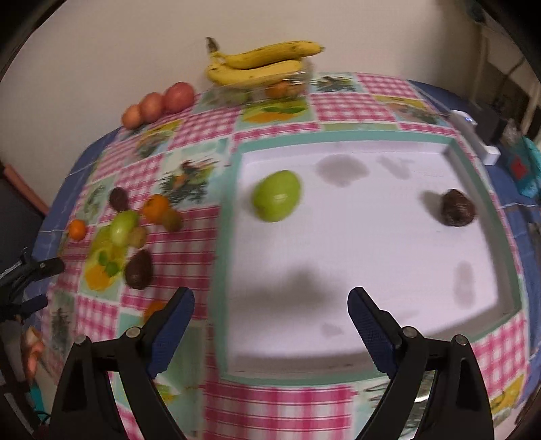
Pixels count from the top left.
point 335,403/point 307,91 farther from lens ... point 307,91
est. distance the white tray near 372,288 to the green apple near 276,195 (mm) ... 110
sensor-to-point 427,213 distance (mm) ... 168
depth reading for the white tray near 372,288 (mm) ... 151
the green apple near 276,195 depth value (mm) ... 169
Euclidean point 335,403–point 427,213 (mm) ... 196
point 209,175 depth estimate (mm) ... 252
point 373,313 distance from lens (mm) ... 79
